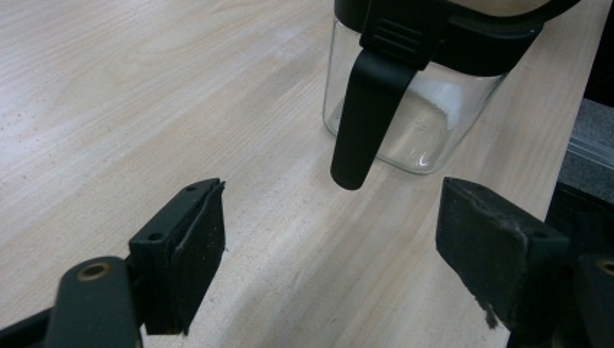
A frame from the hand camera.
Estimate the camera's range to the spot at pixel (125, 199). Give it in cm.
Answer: Roughly 15.1cm.
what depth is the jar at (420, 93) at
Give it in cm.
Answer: Roughly 12.7cm.
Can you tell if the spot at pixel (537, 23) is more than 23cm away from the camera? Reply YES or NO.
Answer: NO.
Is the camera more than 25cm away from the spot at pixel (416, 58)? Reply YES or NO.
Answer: NO.
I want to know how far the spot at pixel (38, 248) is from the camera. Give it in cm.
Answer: Roughly 13.4cm.
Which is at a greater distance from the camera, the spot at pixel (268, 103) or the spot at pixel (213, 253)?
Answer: The spot at pixel (268, 103).
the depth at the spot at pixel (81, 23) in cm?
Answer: Roughly 23.1cm.
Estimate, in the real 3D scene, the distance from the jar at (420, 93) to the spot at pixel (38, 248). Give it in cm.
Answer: Roughly 17.4cm.
